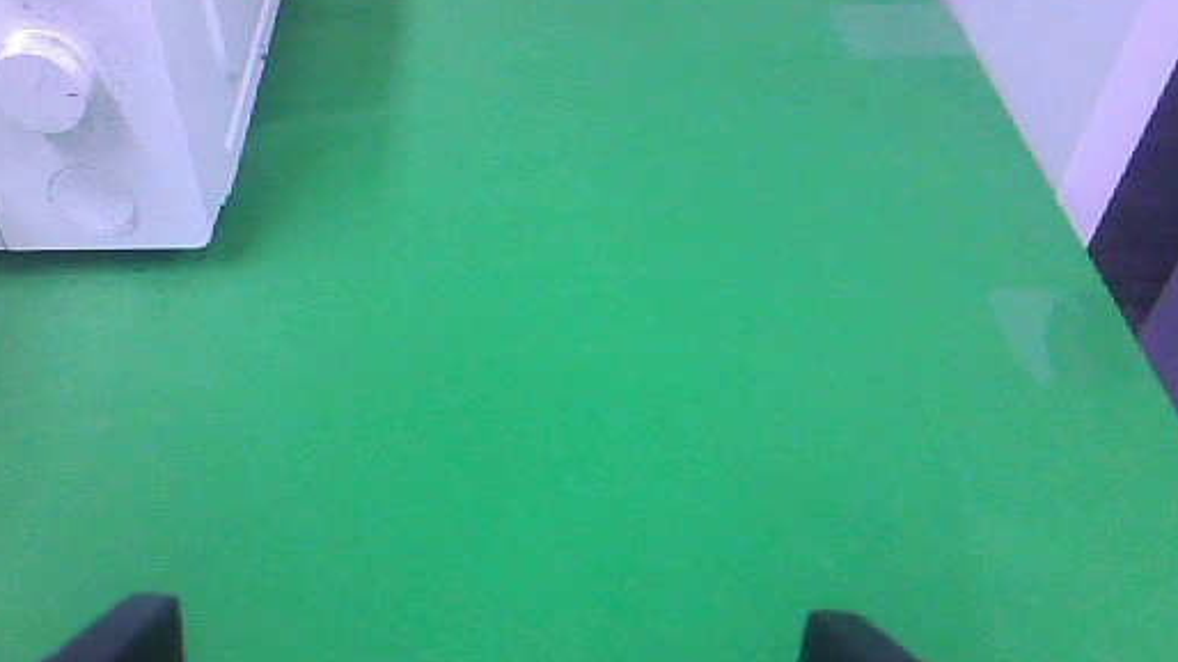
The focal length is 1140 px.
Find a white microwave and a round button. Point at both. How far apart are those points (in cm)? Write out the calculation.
White microwave: pixel (19, 60), depth: about 43.2 cm
Round button: pixel (90, 195), depth: about 49.2 cm
Gap across the image: about 4.1 cm
Depth gap = 49.2 - 43.2 = 6.0 cm
Total distance = sqrt(gap across the image^2 + depth gap^2) = sqrt(4.1^2 + 6.0^2) = 7.3 cm
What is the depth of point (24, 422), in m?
0.47
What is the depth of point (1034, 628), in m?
0.41
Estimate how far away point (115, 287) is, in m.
0.53
